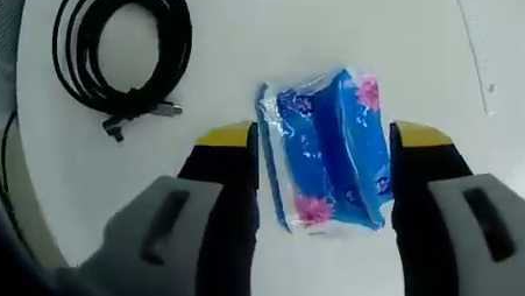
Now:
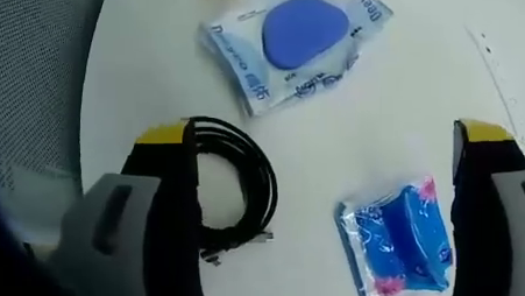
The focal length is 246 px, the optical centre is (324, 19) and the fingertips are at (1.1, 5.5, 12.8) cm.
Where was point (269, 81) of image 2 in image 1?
out of view
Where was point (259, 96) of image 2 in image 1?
out of view
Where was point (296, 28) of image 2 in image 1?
out of view
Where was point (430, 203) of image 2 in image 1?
[370, 111]
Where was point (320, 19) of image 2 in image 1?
out of view
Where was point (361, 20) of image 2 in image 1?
out of view
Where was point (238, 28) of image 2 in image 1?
out of view
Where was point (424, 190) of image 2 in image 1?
[365, 94]
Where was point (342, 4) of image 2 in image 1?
out of view
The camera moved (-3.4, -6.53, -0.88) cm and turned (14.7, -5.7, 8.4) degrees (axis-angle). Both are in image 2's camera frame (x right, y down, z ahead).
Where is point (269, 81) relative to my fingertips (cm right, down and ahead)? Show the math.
In image 1: out of view, so can't triangulate
Depth ~ 22.7 cm
Right of the camera ~ -5.3 cm
Down from the camera ~ 5.9 cm
Offset = (right, down, depth) - fingertips = (-5.3, 5.9, 22.7) - (1.1, 5.5, 12.8) = (-6.4, 0.4, 9.9) cm
Between the fingers? no
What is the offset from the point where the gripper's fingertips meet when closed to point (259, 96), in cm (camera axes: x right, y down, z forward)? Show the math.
In image 1: out of view, so can't triangulate
Depth ~ 20.8 cm
Right of the camera ~ -5.8 cm
Down from the camera ~ 6.8 cm
Offset = (right, down, depth) - fingertips = (-5.8, 6.8, 20.8) - (1.1, 5.5, 12.8) = (-6.9, 1.3, 8.0) cm
Between the fingers? no
